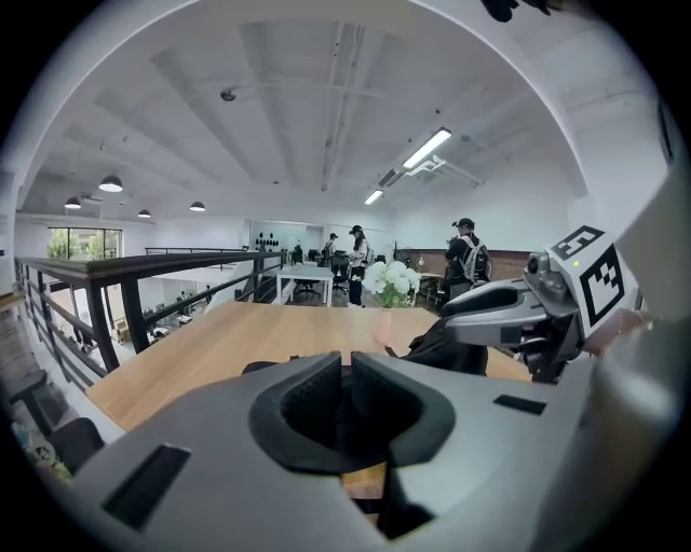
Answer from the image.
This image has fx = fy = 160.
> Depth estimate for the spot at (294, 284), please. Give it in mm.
Close to 3656 millimetres.
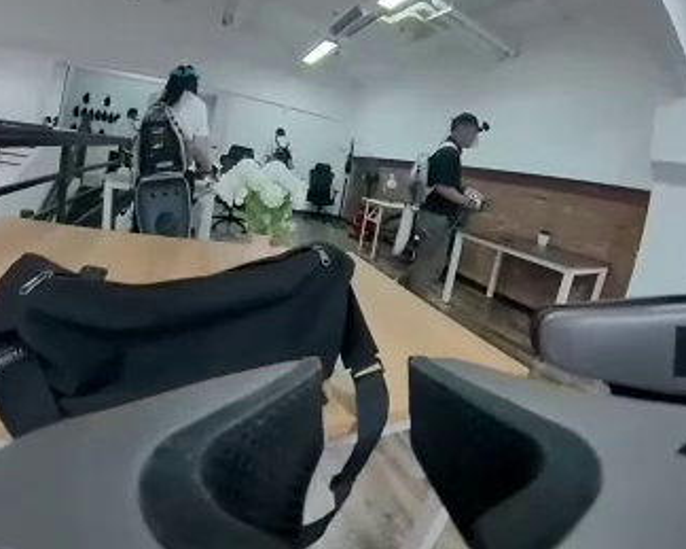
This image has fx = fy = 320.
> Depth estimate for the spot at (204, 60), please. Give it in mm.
Close to 4626 millimetres.
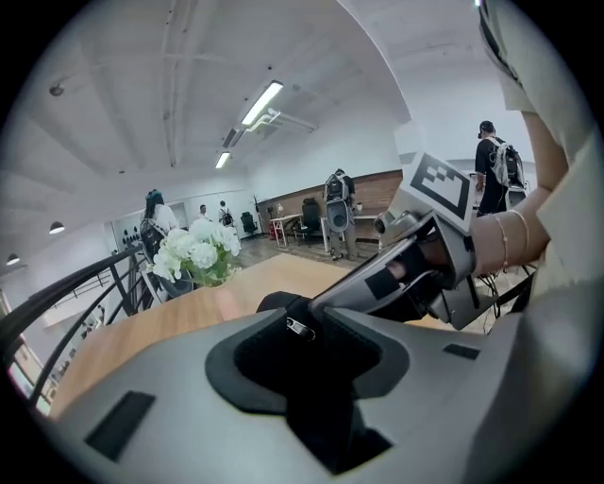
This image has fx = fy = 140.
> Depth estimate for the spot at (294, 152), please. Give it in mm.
Close to 3435 millimetres.
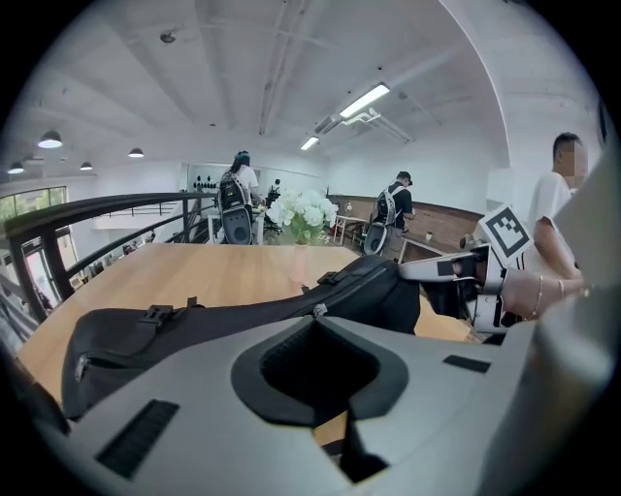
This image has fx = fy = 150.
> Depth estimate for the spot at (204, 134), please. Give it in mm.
Close to 3686 millimetres.
